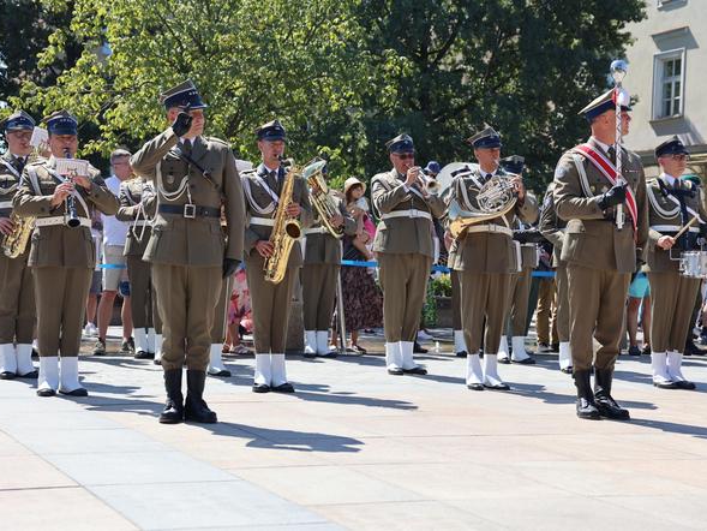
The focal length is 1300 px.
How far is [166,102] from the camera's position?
9206 millimetres

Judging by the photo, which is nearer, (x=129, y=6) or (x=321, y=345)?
(x=321, y=345)

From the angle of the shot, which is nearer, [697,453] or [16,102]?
[697,453]

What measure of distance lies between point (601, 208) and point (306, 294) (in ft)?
20.2

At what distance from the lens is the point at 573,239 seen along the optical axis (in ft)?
32.0

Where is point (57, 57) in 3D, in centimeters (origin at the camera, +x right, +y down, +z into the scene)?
(-808, -568, 3539)

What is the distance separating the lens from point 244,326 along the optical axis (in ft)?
53.6

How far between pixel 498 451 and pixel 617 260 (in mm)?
2267

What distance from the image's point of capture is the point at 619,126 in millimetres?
9496

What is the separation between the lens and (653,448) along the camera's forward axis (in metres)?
8.34

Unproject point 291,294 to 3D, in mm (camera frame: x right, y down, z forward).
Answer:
(-539, 254, 11230)

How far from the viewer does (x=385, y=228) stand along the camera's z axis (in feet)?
42.9

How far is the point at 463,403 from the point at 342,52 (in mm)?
16935

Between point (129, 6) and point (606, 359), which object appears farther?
point (129, 6)

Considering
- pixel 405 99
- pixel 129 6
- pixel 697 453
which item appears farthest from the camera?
pixel 405 99

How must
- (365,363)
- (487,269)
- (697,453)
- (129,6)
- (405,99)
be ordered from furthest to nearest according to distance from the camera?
(405,99) → (129,6) → (365,363) → (487,269) → (697,453)

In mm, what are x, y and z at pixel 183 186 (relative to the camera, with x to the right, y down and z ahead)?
(-1195, -551, 9114)

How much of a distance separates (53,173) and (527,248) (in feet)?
21.9

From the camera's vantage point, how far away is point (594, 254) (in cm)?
967

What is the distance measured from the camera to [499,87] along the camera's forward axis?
3623 centimetres

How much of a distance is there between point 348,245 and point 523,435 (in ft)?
27.0

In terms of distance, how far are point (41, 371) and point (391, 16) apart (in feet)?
83.5

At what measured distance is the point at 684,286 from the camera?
12.3 metres
